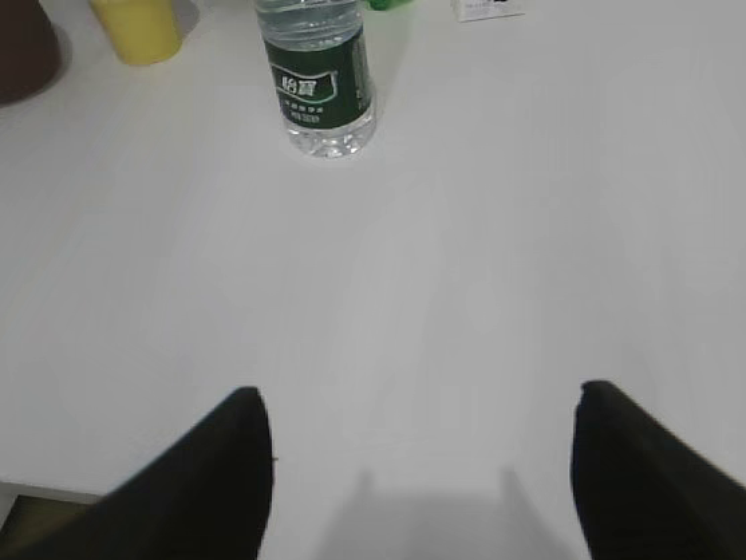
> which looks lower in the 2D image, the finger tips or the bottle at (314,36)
The finger tips
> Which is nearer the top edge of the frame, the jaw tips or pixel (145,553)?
The jaw tips
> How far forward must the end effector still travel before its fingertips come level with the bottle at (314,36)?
28 cm
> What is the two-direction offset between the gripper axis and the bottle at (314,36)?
Left by 5 cm; up by 5 cm
